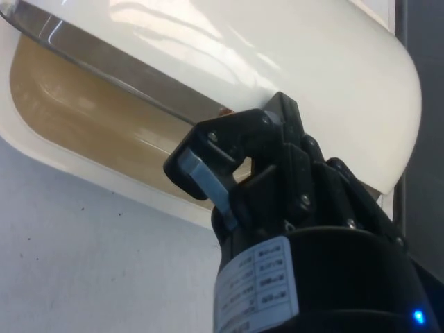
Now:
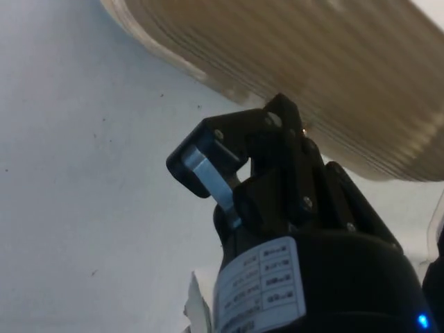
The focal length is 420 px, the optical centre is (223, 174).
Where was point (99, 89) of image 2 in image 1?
[21, 210]
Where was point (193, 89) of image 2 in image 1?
[112, 200]
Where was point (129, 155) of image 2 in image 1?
[57, 271]
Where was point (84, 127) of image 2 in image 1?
[9, 248]
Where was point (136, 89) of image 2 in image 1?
[57, 206]
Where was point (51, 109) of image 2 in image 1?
out of view
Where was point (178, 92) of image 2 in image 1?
[98, 204]
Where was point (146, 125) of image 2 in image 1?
[71, 238]
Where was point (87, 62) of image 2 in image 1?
[8, 187]
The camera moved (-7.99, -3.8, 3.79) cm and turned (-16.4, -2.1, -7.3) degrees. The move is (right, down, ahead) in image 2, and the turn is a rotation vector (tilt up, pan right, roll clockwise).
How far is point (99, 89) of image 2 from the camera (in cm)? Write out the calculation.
Same point in image 1: (21, 210)
Lens distortion: small
Corrected for the turn = (21, 210) rotated by (16.4, 2.1, 7.3) degrees = (40, 64)
Parallax in x = 40 − 99 = -59 px
Pixels from centre = 40 − 223 = -183 px
Depth = (focal length × move right − pixels from centre × move ahead) / parallax = (420 × (-7.99) − (-183) × 3.79) / (-59) = (-3355.8 − (-693.57)) / (-59) = -2662.23 / (-59) = 45.1 cm
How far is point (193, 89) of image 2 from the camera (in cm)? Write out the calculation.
Same point in image 1: (112, 200)
Lens distortion: small
Corrected for the turn = (112, 200) rotated by (16.4, 2.1, 7.3) degrees = (131, 65)
Parallax in x = 131 − 193 = -62 px
Pixels from centre = 131 − 223 = -92 px
Depth = (focal length × move right − pixels from centre × move ahead) / parallax = (420 × (-7.99) − (-92) × 3.79) / (-62) = (-3355.8 − (-348.68)) / (-62) = -3007.12 / (-62) = 48.5 cm
